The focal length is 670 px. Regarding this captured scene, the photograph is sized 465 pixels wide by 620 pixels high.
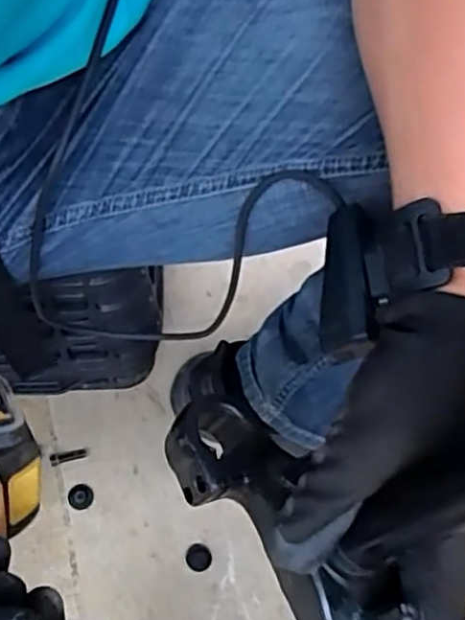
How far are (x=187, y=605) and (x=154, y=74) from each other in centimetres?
43.8

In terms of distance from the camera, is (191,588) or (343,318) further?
(191,588)

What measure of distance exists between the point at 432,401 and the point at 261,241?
186 millimetres

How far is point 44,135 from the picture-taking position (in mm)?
371

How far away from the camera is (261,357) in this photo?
21.59 inches

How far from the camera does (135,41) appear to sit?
38.2 cm

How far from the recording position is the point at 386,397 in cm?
26.7

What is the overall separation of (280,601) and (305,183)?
0.398m

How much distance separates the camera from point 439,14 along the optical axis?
0.284 m

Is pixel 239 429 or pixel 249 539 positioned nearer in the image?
pixel 239 429

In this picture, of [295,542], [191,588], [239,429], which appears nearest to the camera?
[295,542]

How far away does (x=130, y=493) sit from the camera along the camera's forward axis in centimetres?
62.2

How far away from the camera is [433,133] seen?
286 millimetres

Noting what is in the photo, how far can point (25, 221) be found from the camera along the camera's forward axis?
388mm

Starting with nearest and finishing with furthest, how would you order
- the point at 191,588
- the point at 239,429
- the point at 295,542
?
1. the point at 295,542
2. the point at 239,429
3. the point at 191,588

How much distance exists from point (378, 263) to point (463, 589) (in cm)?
14.5

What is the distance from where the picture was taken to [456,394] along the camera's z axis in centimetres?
26.3

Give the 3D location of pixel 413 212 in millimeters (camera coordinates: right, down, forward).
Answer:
(70, -36, 289)

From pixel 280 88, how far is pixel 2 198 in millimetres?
159

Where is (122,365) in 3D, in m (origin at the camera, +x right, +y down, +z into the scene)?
(-0.107, 0.056, 0.628)

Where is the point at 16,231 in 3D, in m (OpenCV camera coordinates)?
(-0.127, -0.044, 0.389)

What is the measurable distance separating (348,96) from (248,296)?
15.26 inches
